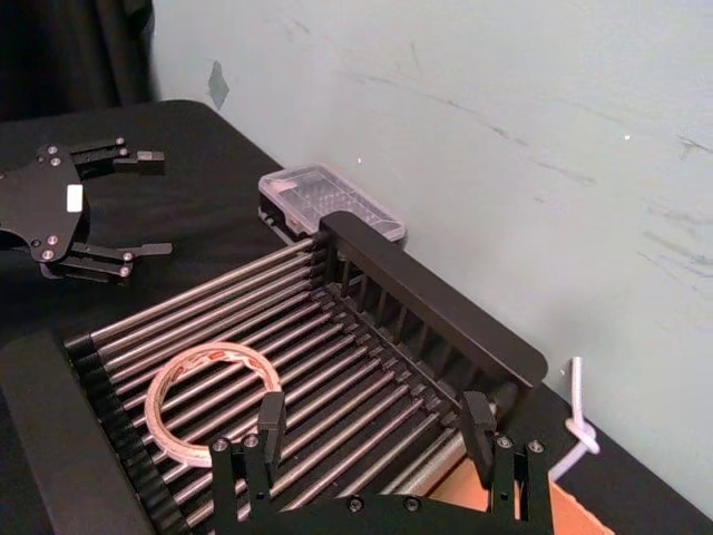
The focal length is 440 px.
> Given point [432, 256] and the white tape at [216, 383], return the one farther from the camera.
point [432, 256]
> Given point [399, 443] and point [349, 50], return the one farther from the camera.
point [349, 50]
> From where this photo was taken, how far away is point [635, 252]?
29.2 cm
